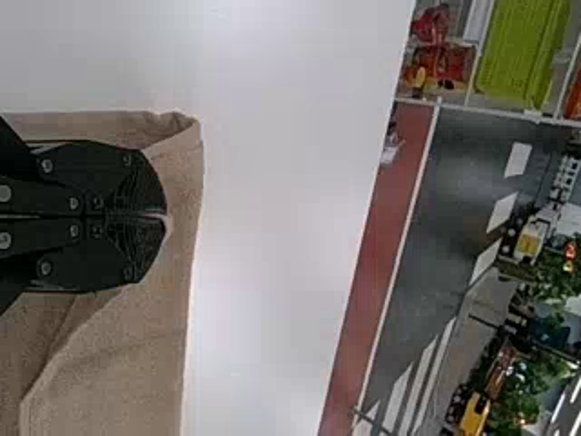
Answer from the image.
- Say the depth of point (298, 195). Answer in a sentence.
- Looking through the camera, point (298, 195) is about 464 millimeters away.
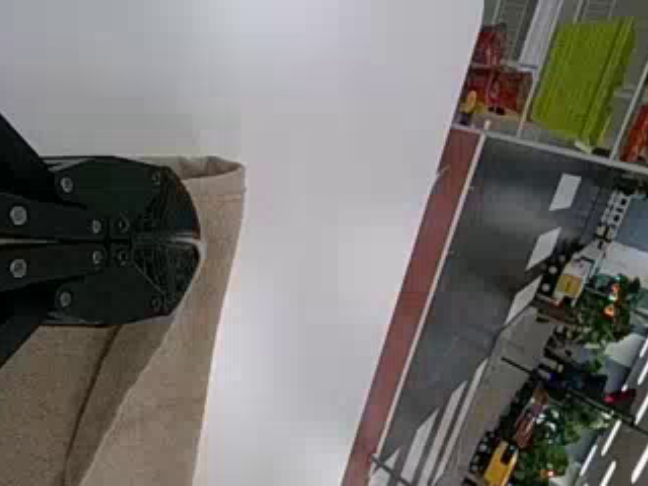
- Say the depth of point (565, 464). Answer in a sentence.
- Looking through the camera, point (565, 464) is about 9079 millimeters away.
